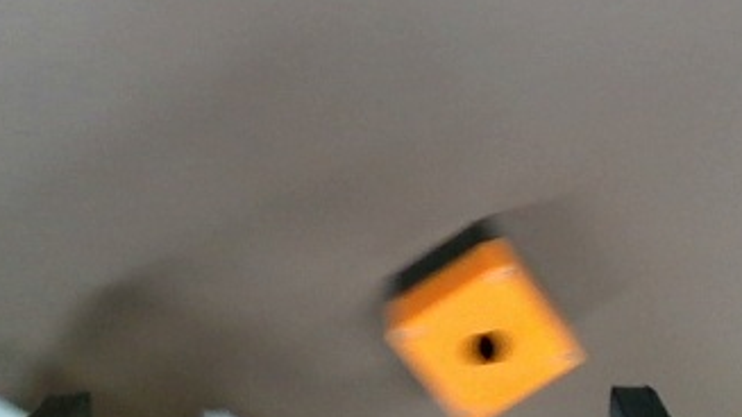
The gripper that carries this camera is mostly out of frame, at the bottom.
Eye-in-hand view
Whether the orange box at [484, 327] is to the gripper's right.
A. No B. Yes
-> B
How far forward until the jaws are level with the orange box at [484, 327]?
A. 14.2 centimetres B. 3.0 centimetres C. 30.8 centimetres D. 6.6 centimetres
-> C
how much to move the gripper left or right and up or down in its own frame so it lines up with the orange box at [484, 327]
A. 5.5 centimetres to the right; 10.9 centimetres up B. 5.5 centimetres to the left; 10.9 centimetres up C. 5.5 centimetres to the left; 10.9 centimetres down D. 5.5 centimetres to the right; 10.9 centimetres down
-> D
